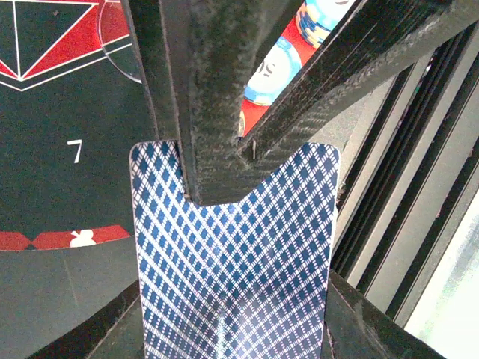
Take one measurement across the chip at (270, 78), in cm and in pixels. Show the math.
Actual size ≈ 3.9 cm
Opposite edges: (253, 102), (293, 48)
Size in the image = √((293 − 253)² + (102 − 48)²) = 67 px
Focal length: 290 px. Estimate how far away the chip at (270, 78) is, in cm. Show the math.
Distance from the camera = focal length × actual size ÷ size in the image = 290 × 3.9 ÷ 67 = 16.9 cm
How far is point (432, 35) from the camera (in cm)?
5.3
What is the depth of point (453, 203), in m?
0.206
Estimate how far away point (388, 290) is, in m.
0.207
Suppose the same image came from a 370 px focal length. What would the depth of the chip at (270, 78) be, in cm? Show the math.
Distance from the camera = focal length × actual size ÷ size in the image = 370 × 3.9 ÷ 67 = 21.5 cm
